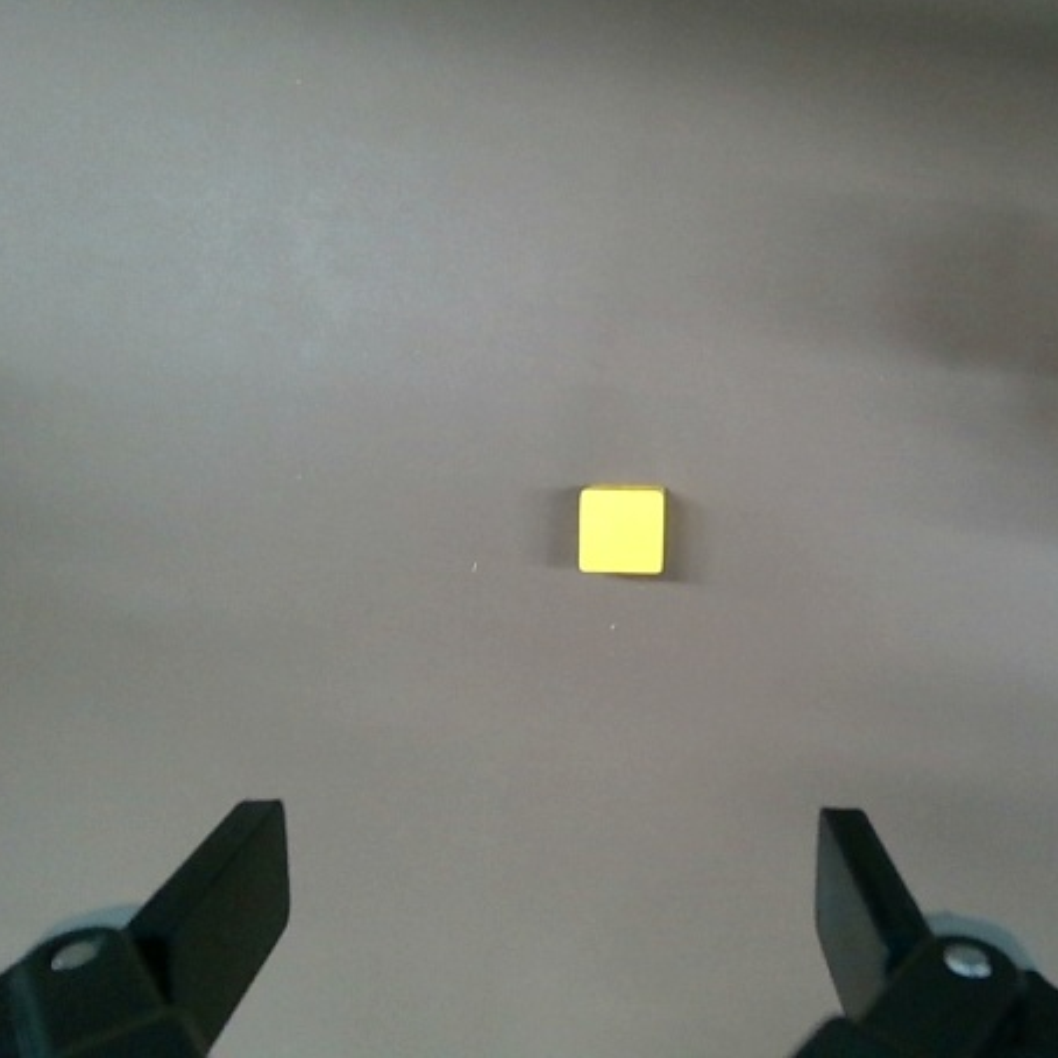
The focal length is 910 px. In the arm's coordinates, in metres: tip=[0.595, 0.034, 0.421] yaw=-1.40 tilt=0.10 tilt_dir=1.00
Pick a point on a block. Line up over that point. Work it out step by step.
Block: at (620, 533)
Spot straight below the gripper: (642, 570)
Error right in the image ≈ -0.013 m
Error up in the image ≈ 0.023 m
Image right, in the arm's axes = (cos(yaw), sin(yaw)) = (cos(-1.40), sin(-1.40)) = (0.170, -0.985)
Image up, in the arm's axes = (-sin(yaw), cos(yaw)) = (0.985, 0.170)
Move = error right × image right + error up × image up = -0.013 × (0.170, -0.985) + 0.023 × (0.985, 0.170) = (0.020, 0.017) m
New position = tip + move = (0.595, 0.034) + (0.020, 0.017) = (0.615, 0.051) m
Length of the move = √(0.020² + 0.017²) = 0.026 m
Lined up already (within 0.02 m)? 0.026 ≥ 0.02, so no
